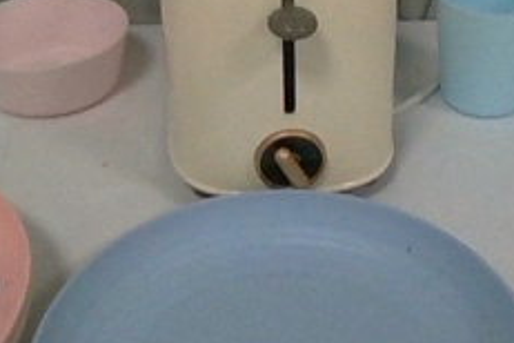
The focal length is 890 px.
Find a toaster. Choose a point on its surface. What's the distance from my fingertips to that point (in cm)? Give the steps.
Where the fingertips would meet: at (315, 270), depth ~ 10.0 cm
Toaster: at (277, 3), depth ~ 45.0 cm
Ahead = object depth - fingertip depth = 45.0 - 10.0 = 35.0 cm
Right of the fingertips ~ 0.8 cm
Down from the fingertips ~ -5.7 cm
Total distance = sqrt(ahead**2 + right**2 + down**2) = sqrt(35.0**2 + 0.8**2 + (-5.7)**2) = 35.5 cm
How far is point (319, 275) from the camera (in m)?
0.466
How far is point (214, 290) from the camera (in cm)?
45.8
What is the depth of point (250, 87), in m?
0.472
